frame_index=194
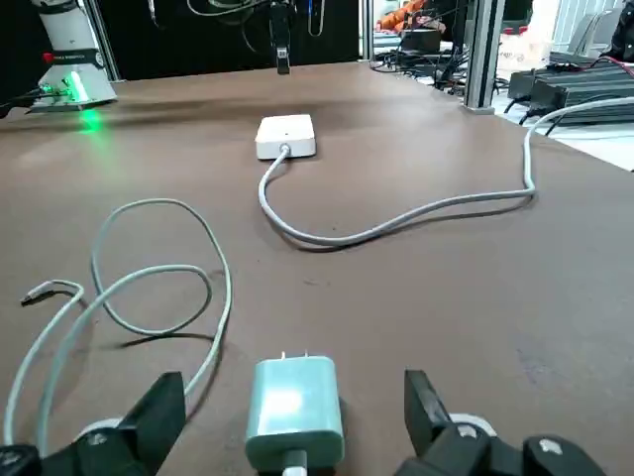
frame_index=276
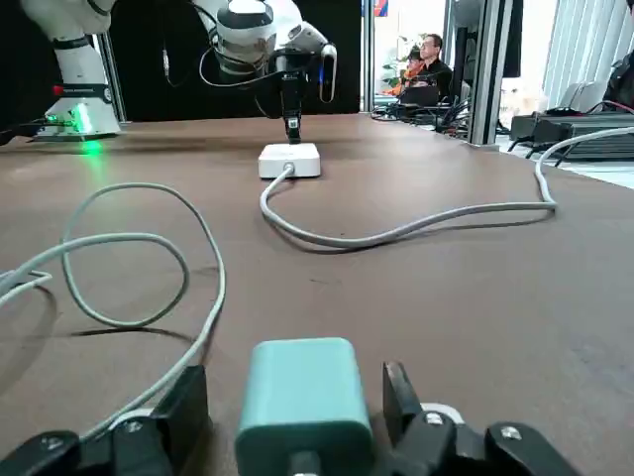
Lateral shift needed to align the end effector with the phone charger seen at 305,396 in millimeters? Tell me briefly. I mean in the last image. 5 millimetres to the right or so.
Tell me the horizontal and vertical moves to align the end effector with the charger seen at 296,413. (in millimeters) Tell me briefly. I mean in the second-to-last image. Approximately 1 millimetre to the left and 21 millimetres down.
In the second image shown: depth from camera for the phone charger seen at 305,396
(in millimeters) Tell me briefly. Somewhere near 122 millimetres.
